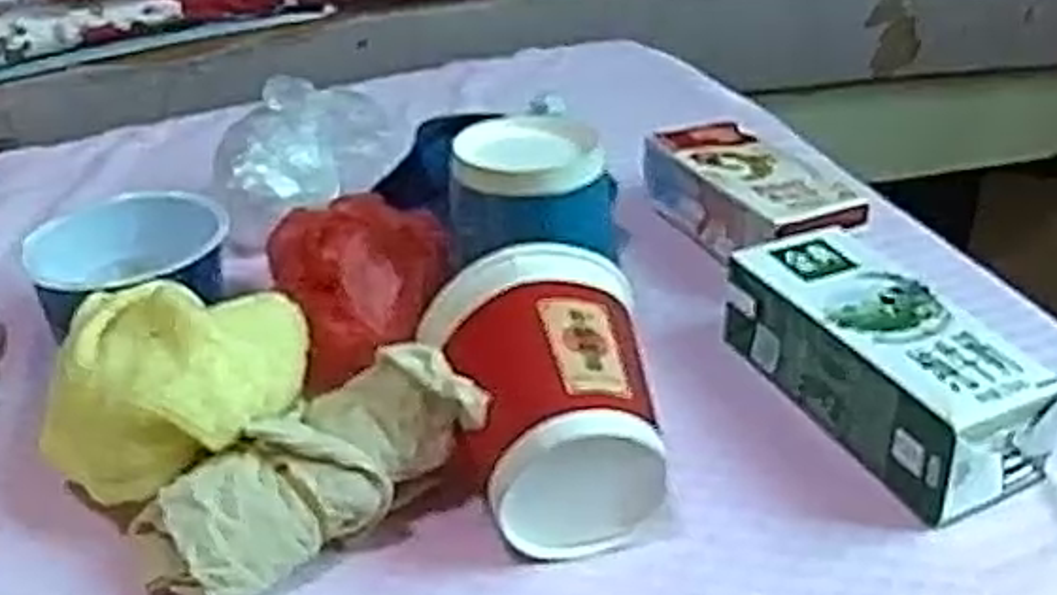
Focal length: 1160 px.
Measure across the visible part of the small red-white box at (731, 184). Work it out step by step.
Physical span ≈ 8.2 cm
Opposite edges: (654, 203), (828, 161)
Apparent span = √((828 - 654)² + (203 - 161)²) = 179 px
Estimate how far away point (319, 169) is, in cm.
52.6
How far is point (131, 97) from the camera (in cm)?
72.3
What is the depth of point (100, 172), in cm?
61.8
